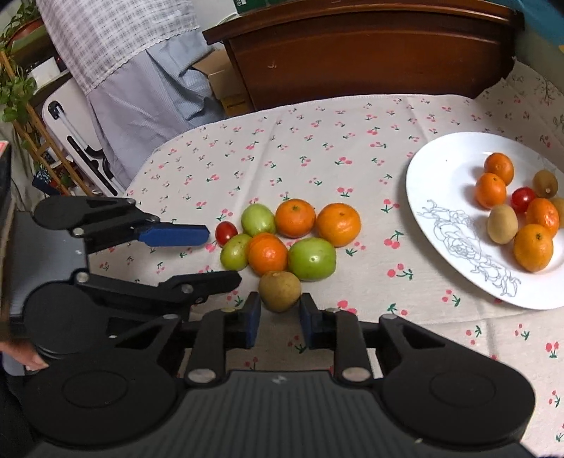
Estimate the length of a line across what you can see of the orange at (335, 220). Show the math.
True size ≈ 3.2 cm
Edge pixels: (320, 211), (357, 235)
Size in pixels = √((357 − 320)² + (235 − 211)²) = 44 px
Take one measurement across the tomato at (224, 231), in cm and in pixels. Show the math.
True size ≈ 1.9 cm
Edge pixels: (215, 239), (233, 224)
Size in pixels = √((233 − 215)² + (239 − 224)²) = 23 px
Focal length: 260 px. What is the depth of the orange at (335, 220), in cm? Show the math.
Distance = focal length × true size / size in pixels = 260 × 3.2 / 44 = 18.9 cm
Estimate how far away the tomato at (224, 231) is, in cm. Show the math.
Distance = focal length × true size / size in pixels = 260 × 1.9 / 23 = 21.5 cm
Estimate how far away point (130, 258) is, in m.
0.256
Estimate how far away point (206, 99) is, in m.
0.569
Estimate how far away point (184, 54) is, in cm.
49.2
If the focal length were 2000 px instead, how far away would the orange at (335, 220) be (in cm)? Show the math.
Distance = focal length × true size / size in pixels = 2000 × 3.2 / 44 = 145.5 cm
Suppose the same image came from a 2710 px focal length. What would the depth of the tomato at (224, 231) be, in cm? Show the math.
Distance = focal length × true size / size in pixels = 2710 × 1.9 / 23 = 223.9 cm
